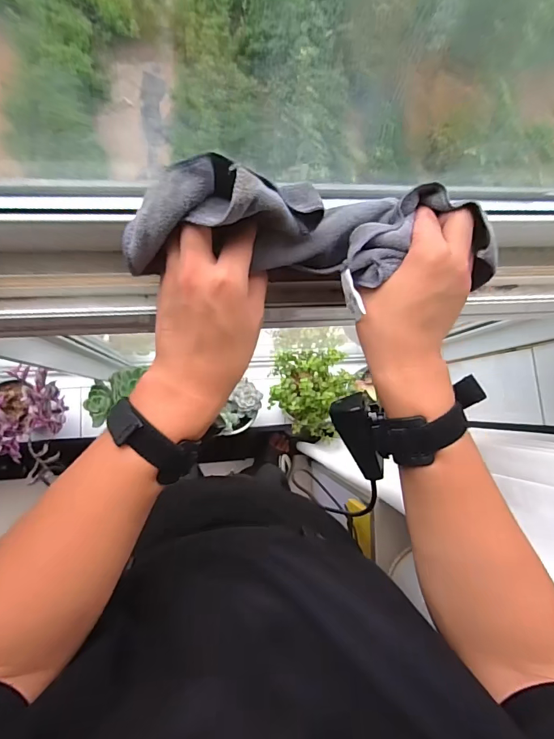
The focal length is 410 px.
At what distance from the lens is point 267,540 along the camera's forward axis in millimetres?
401

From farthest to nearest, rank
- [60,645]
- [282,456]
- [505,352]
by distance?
[282,456], [505,352], [60,645]

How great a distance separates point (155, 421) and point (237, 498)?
25.2 centimetres

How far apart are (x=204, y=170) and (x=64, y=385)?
98.7 centimetres

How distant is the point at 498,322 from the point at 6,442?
46.26 inches

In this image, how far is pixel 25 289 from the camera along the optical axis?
39.9 cm

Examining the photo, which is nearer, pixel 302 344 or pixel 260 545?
pixel 260 545

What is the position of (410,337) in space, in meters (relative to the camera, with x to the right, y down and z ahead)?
(0.095, -0.023, 0.294)

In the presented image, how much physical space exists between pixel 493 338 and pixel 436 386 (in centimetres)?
64.5

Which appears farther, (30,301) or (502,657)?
(30,301)

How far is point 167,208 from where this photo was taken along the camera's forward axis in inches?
10.45

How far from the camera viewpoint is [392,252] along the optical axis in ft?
0.99

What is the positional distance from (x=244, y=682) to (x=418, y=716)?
0.336 ft

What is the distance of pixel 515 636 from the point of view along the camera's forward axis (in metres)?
0.27

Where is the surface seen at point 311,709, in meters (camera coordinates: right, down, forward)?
(0.017, 0.168, 0.204)

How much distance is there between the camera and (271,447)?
1465 mm

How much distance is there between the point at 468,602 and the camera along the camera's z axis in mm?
290

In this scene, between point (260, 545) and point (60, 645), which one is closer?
point (60, 645)

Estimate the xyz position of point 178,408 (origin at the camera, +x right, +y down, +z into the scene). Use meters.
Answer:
(-0.068, 0.027, 0.282)

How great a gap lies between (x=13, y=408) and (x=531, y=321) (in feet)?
4.07

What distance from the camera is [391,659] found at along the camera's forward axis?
0.851 ft

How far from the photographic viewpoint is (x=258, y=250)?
0.32 metres

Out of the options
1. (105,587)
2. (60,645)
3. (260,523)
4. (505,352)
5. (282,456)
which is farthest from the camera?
(282,456)
